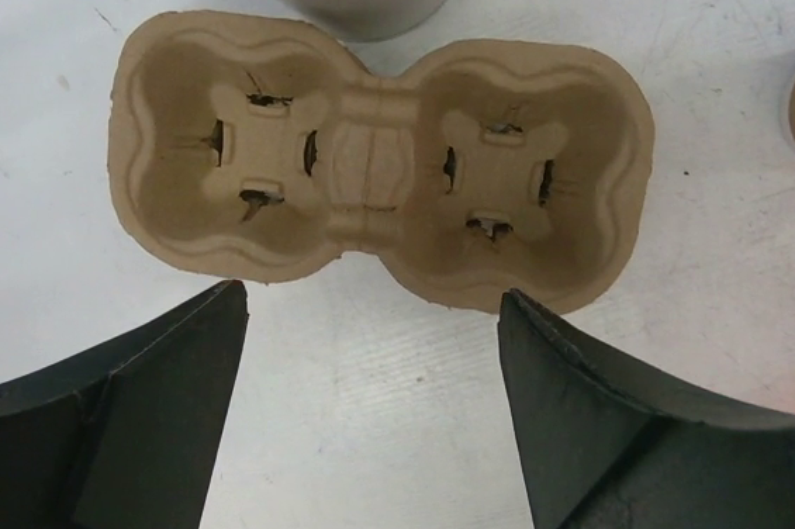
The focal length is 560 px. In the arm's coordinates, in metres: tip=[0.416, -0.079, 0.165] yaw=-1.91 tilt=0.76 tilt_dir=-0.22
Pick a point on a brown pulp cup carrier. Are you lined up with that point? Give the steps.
Brown pulp cup carrier: at (486, 169)
Where the gripper would land if lowered vertically: (400, 253)
Error right in the image ≈ 0.035 m
Error up in the image ≈ 0.034 m
Image right, in the arm's axes = (cos(yaw), sin(yaw)) = (cos(-1.91), sin(-1.91)) = (-0.333, -0.943)
Image up, in the arm's axes = (-sin(yaw), cos(yaw)) = (0.943, -0.333)
Move = error right × image right + error up × image up = 0.035 × (-0.333, -0.943) + 0.034 × (0.943, -0.333) = (0.020, -0.044) m
New position = tip + move = (0.416, -0.079) + (0.020, -0.044) = (0.436, -0.123) m
Distance to move = √(0.020² + (-0.044)²) = 0.048 m
Lined up (within 0.02 m)? 0.048 ≥ 0.02, so no
